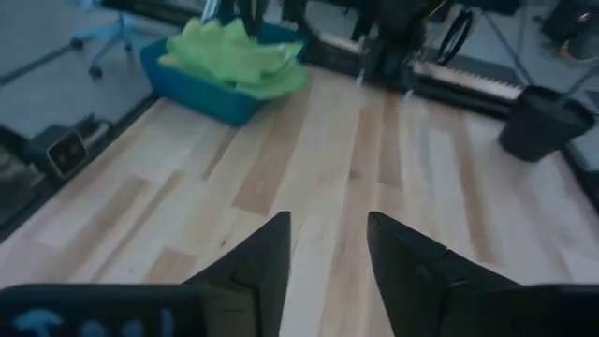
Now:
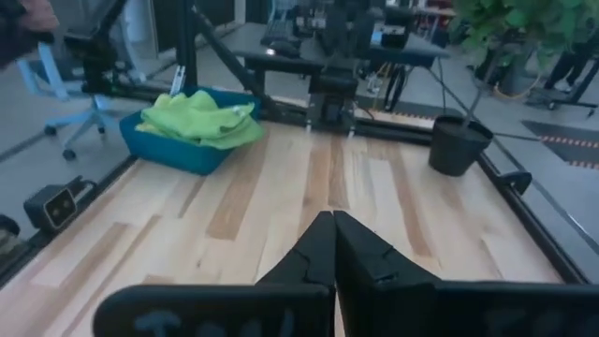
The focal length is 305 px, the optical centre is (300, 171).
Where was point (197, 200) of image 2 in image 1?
[225, 158]
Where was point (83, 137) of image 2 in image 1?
[110, 54]
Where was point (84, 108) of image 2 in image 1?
[111, 21]
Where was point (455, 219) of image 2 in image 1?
[526, 219]
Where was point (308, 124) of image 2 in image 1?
[360, 76]
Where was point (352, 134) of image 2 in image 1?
[410, 93]
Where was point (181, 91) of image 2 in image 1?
[214, 16]
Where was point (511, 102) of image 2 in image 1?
[577, 67]
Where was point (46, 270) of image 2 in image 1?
[51, 227]
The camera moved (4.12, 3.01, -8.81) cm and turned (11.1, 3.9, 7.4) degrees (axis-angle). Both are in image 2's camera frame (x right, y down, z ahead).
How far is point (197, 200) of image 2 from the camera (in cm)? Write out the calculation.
Match in image 1: (225, 158)
Lens distortion: small
Without the rotation = (225, 158) rotated by (-11.1, -3.9, -7.4) degrees = (204, 229)
Shift in y = 229 − 200 = 29 px
Pixels from centre = 229 − 171 = 58 px
Depth = (focal length × move down − pixels from centre × move ahead) / shift = (305 × 3.01 − 58 × (-8.81)) / 29 = (918.05 − (-510.98)) / 29 = 1429.03 / 29 = 49.3 cm
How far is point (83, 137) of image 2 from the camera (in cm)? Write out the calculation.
Match in image 1: (110, 54)
Lens distortion: small
Without the rotation = (110, 54) rotated by (-11.1, -3.9, -7.4) degrees = (80, 140)
Shift in x = 80 − 83 = -3 px, too small to triangulate
Estimated depth ≈ 211.2 cm
